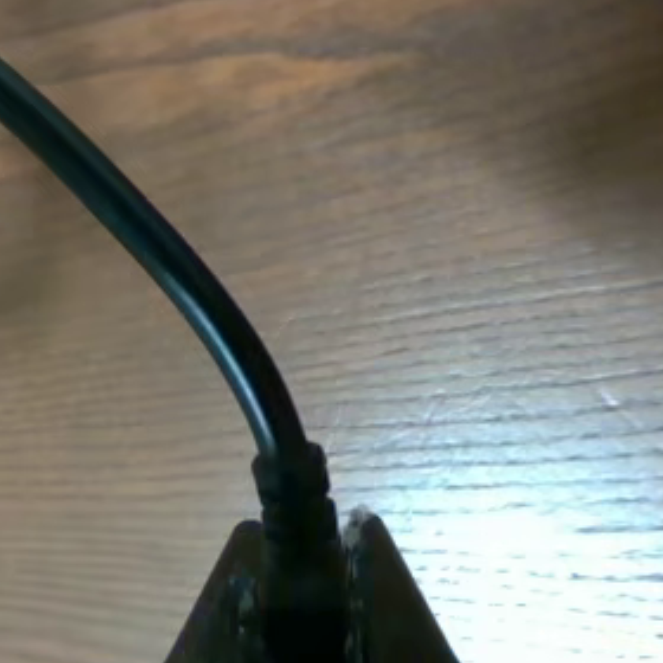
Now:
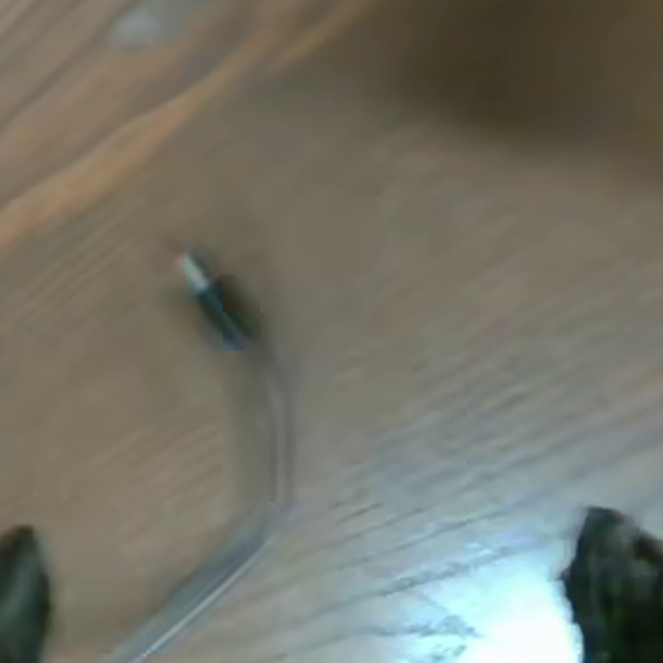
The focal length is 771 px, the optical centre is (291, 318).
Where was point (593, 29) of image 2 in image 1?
out of view
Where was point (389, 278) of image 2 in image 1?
out of view
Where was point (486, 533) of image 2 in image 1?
out of view
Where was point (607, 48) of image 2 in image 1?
out of view
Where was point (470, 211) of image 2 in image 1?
out of view
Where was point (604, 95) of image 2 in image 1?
out of view
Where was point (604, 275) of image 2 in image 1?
out of view
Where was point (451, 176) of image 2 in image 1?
out of view
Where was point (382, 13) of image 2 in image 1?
out of view
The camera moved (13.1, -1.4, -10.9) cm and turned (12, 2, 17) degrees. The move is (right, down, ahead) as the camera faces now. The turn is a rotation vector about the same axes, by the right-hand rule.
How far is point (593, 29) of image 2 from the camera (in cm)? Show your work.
In image 1: out of view, so can't triangulate
Depth ~ 20.8 cm
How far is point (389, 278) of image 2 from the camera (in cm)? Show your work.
In image 1: out of view, so can't triangulate
Depth ~ 23.2 cm
